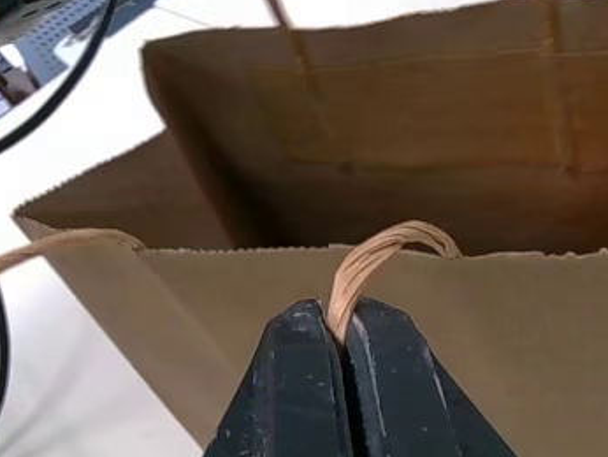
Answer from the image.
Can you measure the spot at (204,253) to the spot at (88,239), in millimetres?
40 millimetres or so.
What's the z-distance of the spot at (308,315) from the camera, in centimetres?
The spot at (308,315) sits about 8.7 centimetres away.
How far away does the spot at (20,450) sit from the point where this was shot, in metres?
0.333 metres, roughly.
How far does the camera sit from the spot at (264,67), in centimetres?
Approximately 22.8 centimetres.
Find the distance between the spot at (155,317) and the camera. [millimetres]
Maybe 188 millimetres.
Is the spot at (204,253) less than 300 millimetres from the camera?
yep
